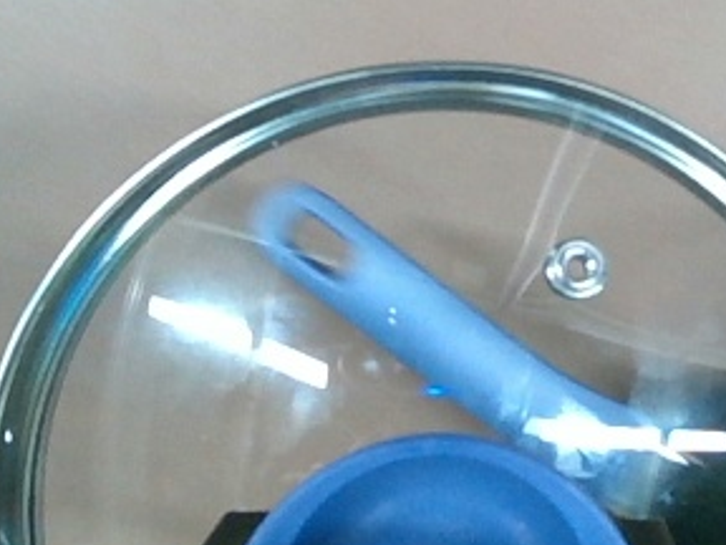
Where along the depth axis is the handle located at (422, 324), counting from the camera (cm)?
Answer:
32.3 cm.
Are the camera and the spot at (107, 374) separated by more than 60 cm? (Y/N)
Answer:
N.
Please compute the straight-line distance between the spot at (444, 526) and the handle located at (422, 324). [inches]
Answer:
7.4 in.
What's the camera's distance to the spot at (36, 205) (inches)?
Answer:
17.5 in.
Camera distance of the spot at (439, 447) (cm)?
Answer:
13.8 cm.
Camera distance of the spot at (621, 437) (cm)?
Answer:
31.9 cm.
